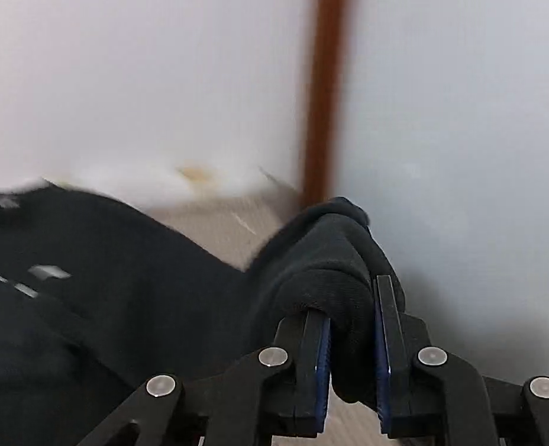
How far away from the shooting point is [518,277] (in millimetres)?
297

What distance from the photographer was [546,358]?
271 mm

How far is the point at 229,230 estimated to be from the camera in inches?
20.39

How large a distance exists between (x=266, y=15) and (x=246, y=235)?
13.24 inches

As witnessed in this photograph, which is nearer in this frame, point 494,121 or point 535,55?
point 535,55

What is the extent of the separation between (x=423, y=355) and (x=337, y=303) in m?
0.03

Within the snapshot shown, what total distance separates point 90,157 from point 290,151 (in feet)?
1.15

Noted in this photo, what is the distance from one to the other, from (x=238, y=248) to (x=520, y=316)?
13.68 inches

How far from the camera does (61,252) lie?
0.44 metres

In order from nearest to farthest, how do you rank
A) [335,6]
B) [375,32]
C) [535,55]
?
[535,55] → [375,32] → [335,6]

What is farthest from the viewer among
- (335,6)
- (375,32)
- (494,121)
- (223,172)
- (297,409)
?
(223,172)

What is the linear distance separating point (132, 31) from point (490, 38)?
478mm

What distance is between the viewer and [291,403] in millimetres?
70

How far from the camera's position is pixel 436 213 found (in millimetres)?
387

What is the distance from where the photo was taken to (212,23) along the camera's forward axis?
49.4cm

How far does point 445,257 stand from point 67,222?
510mm

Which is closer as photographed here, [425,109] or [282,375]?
[282,375]

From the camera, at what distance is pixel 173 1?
0.46 metres

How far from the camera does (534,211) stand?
0.886 feet

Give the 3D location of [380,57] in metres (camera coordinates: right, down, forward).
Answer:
(0.130, -0.212, 0.422)

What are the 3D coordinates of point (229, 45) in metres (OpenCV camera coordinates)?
(-0.080, -0.269, 0.519)

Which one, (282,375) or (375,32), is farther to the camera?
(375,32)

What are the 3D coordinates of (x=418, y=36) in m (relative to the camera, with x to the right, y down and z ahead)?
(0.158, -0.215, 0.358)
